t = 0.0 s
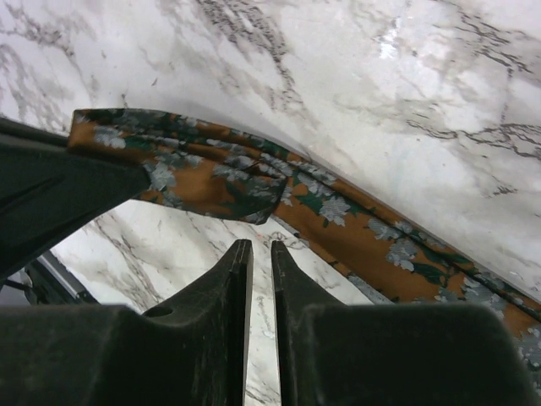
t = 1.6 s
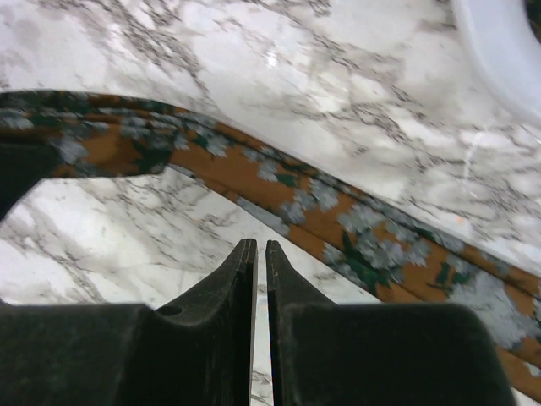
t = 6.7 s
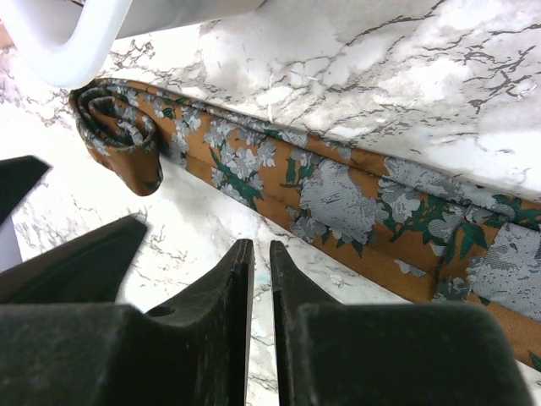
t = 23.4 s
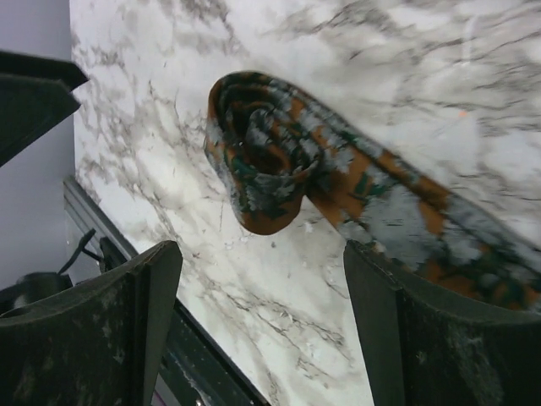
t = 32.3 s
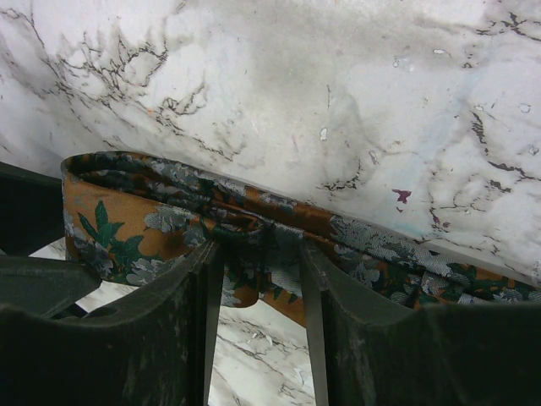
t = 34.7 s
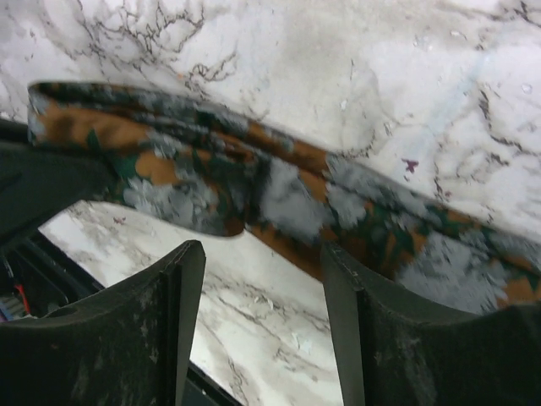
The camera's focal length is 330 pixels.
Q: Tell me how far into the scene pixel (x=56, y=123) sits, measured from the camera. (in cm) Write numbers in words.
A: Thirteen centimetres.
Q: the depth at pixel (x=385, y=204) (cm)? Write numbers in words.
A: Fourteen centimetres.
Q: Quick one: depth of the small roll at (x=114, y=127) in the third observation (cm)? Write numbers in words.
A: Twenty-three centimetres.
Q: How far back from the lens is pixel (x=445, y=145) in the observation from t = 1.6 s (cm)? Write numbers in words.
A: Eighteen centimetres.
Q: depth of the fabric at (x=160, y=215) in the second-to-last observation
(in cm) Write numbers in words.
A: Fourteen centimetres.
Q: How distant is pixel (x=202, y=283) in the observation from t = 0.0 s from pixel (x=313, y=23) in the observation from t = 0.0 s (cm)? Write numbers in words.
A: Thirteen centimetres.
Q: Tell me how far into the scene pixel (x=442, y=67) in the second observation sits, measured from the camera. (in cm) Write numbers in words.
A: Seventeen centimetres.
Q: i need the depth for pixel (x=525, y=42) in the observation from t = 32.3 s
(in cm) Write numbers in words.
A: Nine centimetres.
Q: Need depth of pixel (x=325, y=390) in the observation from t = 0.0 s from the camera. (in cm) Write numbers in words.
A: Three centimetres.
